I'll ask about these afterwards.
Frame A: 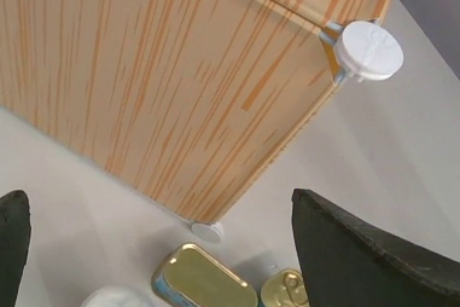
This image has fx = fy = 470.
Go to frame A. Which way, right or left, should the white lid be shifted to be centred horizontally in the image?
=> Left
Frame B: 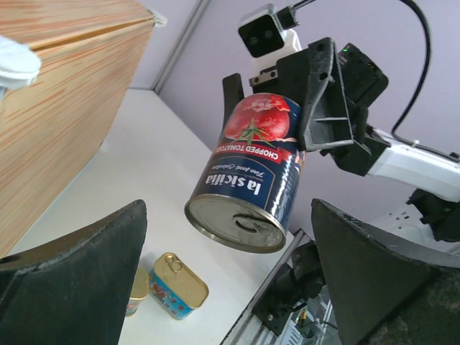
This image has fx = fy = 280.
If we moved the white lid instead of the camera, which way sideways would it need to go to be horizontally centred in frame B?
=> Right
